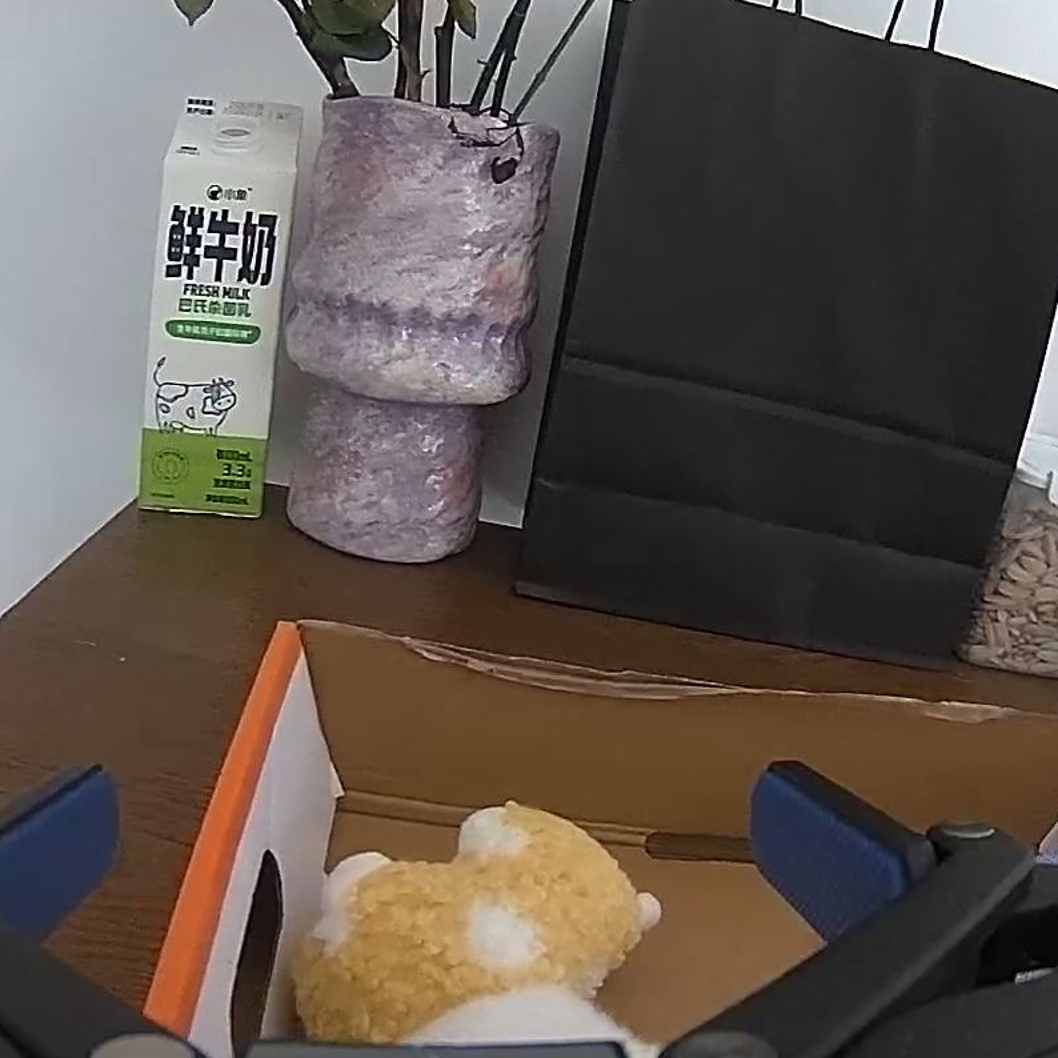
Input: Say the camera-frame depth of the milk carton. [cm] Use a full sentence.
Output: The distance between the lens and the milk carton is 52.6 centimetres.
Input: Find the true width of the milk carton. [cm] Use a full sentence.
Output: To grasp the milk carton, the gripper must open about 7.1 centimetres.
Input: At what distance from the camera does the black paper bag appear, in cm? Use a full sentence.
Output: The camera's distance to the black paper bag comes out to 47.2 centimetres.
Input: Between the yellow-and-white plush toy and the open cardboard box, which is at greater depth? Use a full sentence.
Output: Between the yellow-and-white plush toy and the open cardboard box, the one lying at greater depth is the open cardboard box.
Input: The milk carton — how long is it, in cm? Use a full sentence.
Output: A ruler laid along the milk carton would read about 23.4 centimetres.
